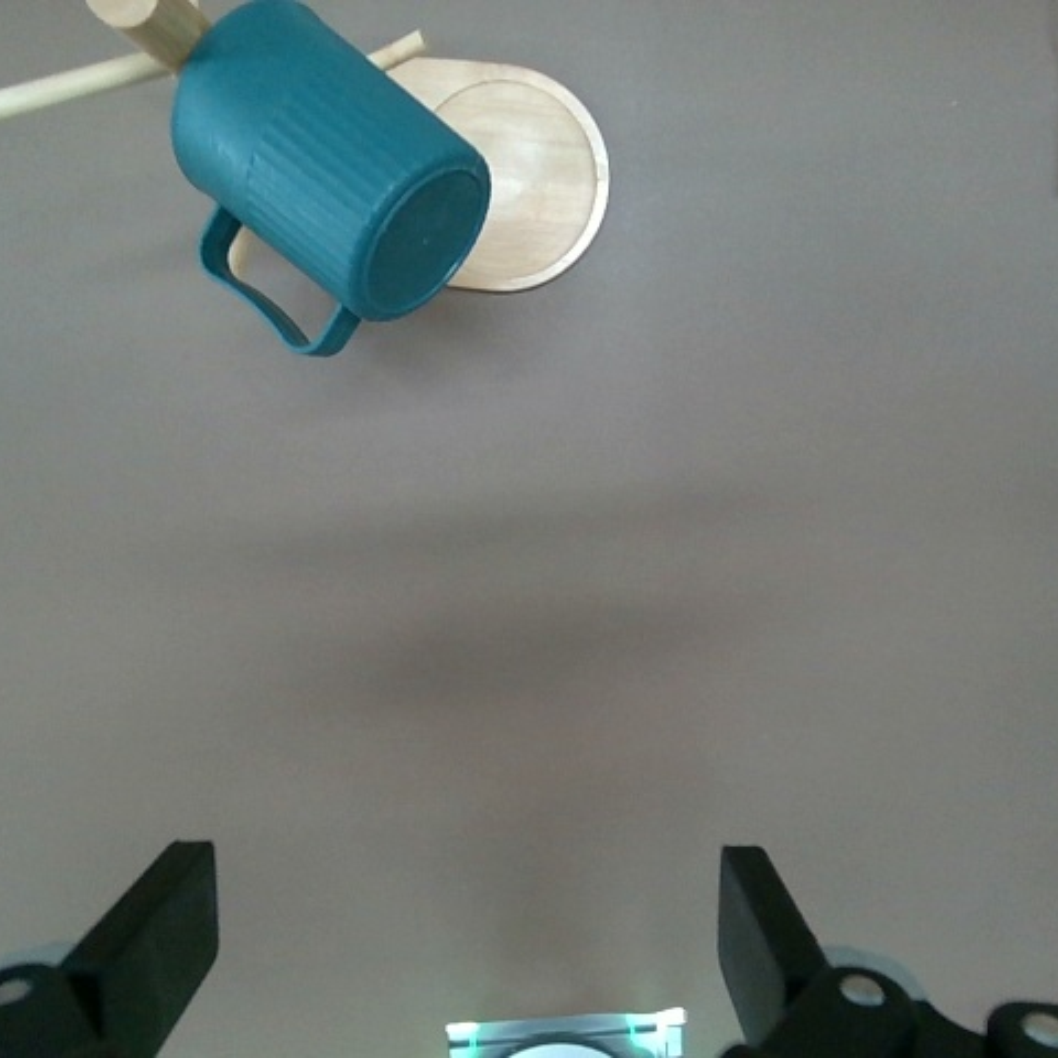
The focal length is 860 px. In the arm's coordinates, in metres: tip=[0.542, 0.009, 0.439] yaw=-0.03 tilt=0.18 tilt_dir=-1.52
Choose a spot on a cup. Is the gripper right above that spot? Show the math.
Cup: at (333, 166)
Spot straight below the gripper: (501, 459)
Error right in the image: about -0.054 m
Error up in the image: about 0.152 m
Image right, in the arm's axes = (cos(yaw), sin(yaw)) = (cos(-0.03), sin(-0.03)) = (1.000, -0.030)
Image up, in the arm's axes = (-sin(yaw), cos(yaw)) = (0.030, 1.000)
Move = error right * image right + error up * image up = -0.054 * (1.000, -0.030) + 0.152 * (0.030, 1.000) = (-0.049, 0.154) m
Target = tip + move = (0.542, 0.009) + (-0.049, 0.154) = (0.493, 0.163) m
Length of the move = sqrt((-0.049)^2 + 0.154^2) = 0.162 m
Lined up (within 0.02 m)? 0.162 >= 0.02, so no
